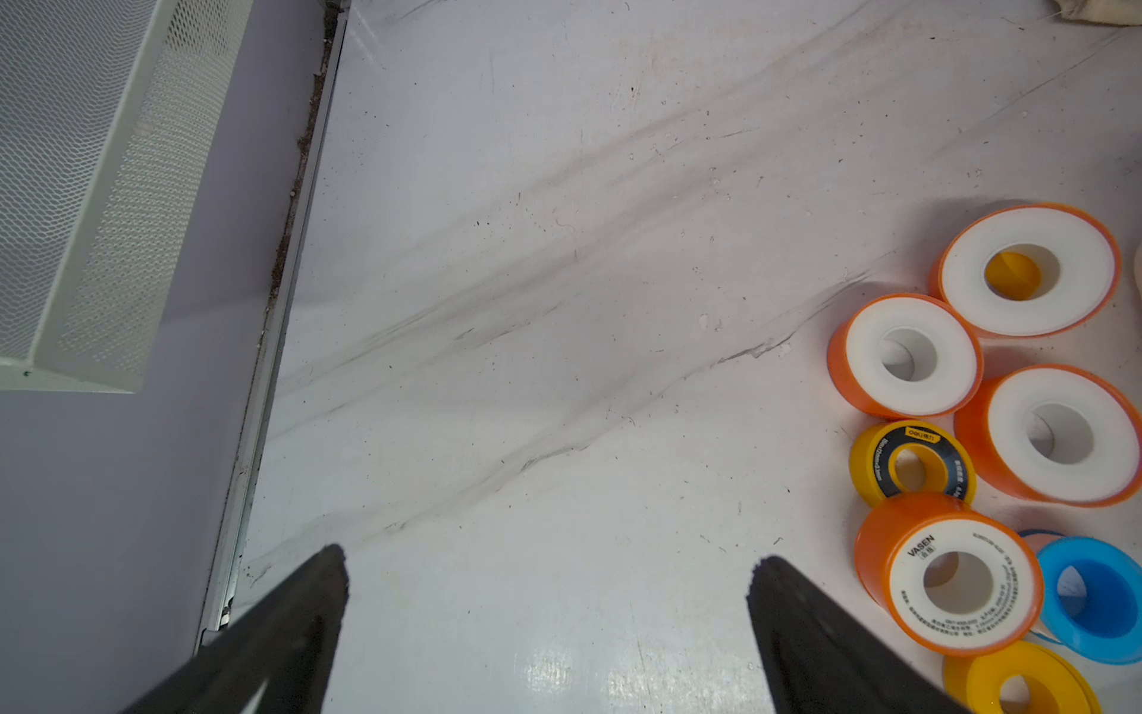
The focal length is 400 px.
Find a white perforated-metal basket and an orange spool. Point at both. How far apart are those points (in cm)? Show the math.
White perforated-metal basket: at (116, 70), depth ≈ 16.4 cm
Orange spool: at (946, 566), depth ≈ 22.2 cm
Offset across the image ≈ 45.4 cm
Depth offset = 22.2 − 16.4 = 5.8 cm
Distance = √(offset across the image² + depth offset²) = √(45.4² + 5.8²) = 45.8 cm
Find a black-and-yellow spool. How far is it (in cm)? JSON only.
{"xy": [949, 474], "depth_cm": 23.1}
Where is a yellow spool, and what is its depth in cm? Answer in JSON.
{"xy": [1009, 663], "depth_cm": 20.8}
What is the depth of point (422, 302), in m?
0.33
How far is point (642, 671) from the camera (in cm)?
24.4
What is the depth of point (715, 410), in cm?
27.2
